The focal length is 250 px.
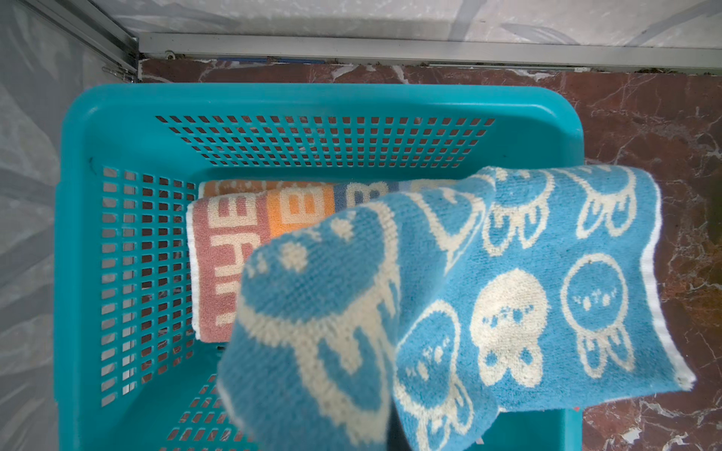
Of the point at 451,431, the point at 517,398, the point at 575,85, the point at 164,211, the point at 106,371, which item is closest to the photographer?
the point at 451,431

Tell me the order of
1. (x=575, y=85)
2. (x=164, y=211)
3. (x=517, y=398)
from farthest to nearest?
(x=575, y=85)
(x=164, y=211)
(x=517, y=398)

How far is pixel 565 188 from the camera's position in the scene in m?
0.13

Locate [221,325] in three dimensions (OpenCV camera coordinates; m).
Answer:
(-0.123, 0.083, 0.225)

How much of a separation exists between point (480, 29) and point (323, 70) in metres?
0.18

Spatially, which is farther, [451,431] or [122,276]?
[122,276]

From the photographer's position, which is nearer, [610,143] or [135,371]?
[135,371]

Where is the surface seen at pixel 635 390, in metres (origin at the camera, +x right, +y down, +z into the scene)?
(0.161, 0.090, 0.147)

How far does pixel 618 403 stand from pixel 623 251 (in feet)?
0.78

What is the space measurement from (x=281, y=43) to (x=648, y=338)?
397 millimetres

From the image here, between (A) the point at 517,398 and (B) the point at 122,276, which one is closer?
(A) the point at 517,398

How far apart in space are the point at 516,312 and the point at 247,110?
0.21 m

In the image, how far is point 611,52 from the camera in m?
0.29

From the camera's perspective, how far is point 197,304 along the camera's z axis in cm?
22.1

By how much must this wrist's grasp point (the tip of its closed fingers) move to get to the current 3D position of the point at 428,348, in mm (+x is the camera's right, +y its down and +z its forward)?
(34, 5, 28)

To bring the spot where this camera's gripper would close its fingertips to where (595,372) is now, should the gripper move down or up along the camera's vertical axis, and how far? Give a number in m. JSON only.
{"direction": "down", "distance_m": 0.030}

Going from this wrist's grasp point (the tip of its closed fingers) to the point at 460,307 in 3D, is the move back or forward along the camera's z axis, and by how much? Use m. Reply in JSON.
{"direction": "forward", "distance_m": 0.040}

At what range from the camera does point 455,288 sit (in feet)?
0.43

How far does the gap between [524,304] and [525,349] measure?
0.082 feet

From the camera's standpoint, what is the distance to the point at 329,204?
23.4 cm

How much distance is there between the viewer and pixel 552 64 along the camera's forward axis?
0.28m

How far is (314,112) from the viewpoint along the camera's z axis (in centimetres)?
17.9

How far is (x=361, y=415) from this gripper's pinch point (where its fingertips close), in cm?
3.9

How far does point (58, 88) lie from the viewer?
254mm

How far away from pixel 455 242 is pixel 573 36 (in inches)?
13.47

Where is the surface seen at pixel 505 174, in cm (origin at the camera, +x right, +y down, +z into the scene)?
(7.4, -2.4, 12.8)

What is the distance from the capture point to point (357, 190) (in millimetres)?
236
